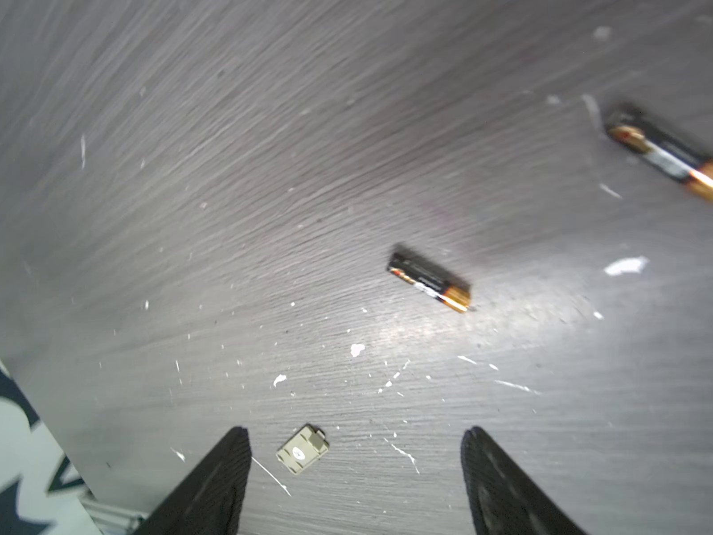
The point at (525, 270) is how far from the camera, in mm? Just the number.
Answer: 137
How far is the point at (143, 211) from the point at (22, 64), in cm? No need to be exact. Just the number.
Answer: 13
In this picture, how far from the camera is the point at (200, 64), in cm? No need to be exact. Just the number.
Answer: 16
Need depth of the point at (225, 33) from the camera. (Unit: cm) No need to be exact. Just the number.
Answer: 15
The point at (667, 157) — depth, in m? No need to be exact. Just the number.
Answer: 0.10
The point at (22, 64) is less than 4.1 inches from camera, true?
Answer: no
